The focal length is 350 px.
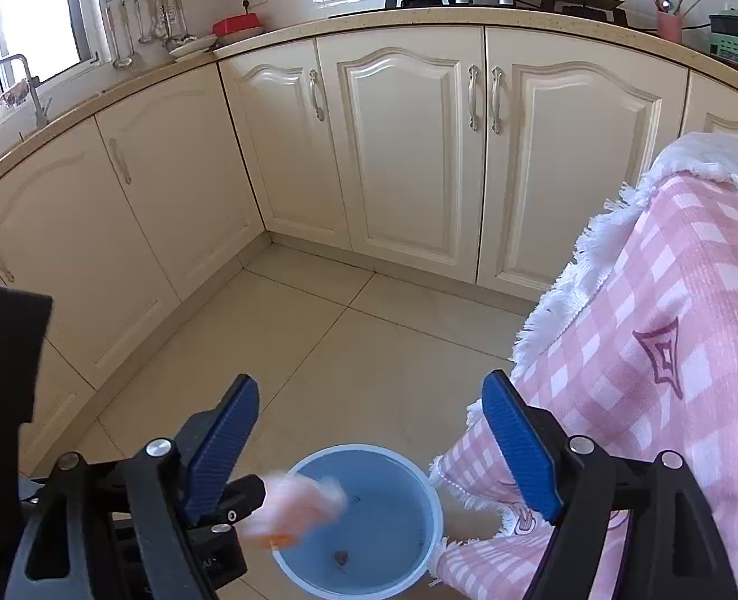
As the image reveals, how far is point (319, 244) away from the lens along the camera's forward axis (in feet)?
3.946

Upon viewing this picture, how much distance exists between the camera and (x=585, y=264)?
0.175 m

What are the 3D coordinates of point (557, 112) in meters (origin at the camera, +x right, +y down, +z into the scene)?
(0.357, -0.350, 0.521)

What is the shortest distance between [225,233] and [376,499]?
37.64 inches

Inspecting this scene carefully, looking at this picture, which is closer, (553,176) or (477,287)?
(553,176)

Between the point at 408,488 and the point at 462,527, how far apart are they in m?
0.203

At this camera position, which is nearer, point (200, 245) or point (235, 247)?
point (200, 245)

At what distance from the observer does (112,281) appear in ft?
2.589

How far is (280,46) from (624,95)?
0.800 meters

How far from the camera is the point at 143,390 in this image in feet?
2.948

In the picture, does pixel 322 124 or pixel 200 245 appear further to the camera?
pixel 200 245

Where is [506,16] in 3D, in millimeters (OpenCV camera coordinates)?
(246, -502, 431)

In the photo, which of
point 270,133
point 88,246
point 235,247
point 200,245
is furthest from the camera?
point 235,247

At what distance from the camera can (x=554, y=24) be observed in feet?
1.298

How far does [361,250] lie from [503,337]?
50.6 cm

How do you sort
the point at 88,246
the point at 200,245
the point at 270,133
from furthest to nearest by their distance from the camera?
the point at 200,245 → the point at 270,133 → the point at 88,246

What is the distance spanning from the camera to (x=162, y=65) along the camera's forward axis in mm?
1065

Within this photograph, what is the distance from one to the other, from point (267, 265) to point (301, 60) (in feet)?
2.466

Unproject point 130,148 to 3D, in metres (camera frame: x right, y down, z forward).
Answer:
(-0.641, -0.398, 0.710)

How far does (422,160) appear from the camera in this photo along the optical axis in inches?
29.91

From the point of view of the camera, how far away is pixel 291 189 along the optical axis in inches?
41.77

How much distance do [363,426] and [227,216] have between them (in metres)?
0.818

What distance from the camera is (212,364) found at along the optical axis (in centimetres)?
95.3
